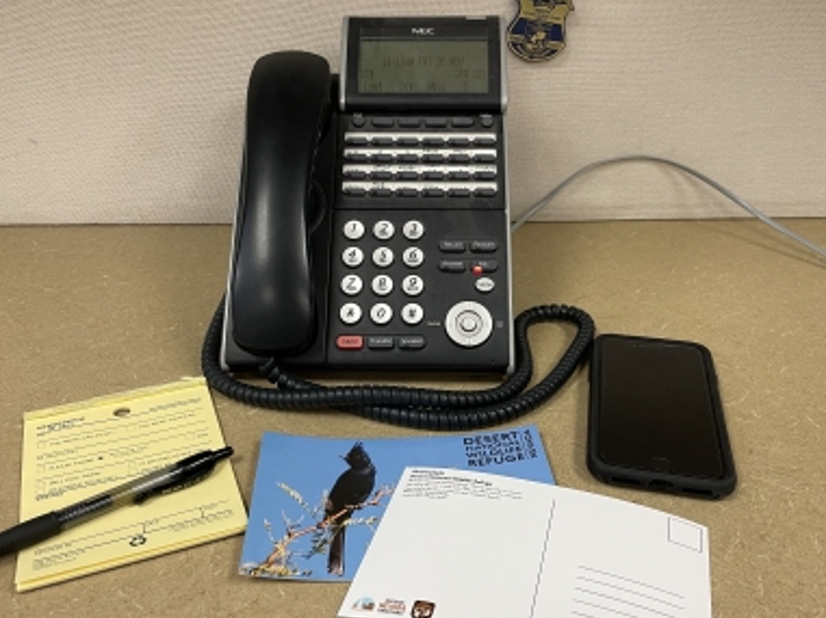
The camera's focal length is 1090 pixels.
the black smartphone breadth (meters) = 0.073
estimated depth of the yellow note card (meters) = 0.525
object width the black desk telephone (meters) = 0.194
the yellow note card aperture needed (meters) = 0.081
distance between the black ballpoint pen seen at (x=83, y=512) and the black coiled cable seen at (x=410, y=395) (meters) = 0.166
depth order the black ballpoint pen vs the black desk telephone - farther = black desk telephone
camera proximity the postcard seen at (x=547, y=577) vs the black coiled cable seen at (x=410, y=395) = postcard
